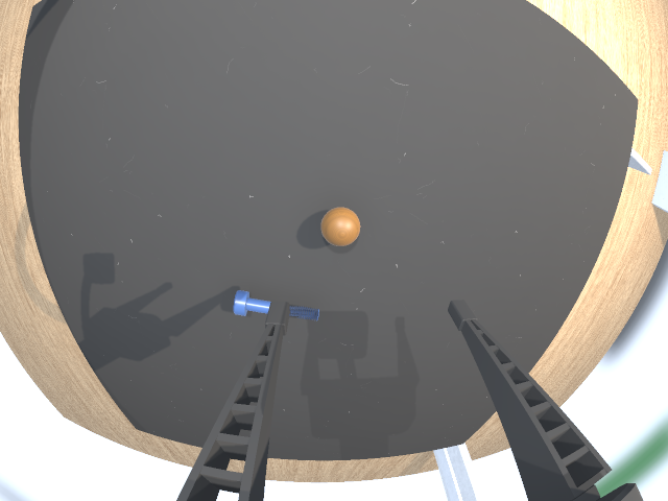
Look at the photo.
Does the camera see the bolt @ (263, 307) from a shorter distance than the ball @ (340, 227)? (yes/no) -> No
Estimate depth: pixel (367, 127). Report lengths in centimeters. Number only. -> 24.7
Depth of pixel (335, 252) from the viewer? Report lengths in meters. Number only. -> 0.307
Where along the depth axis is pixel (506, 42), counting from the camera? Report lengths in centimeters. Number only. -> 20.0
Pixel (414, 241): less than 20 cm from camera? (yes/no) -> No
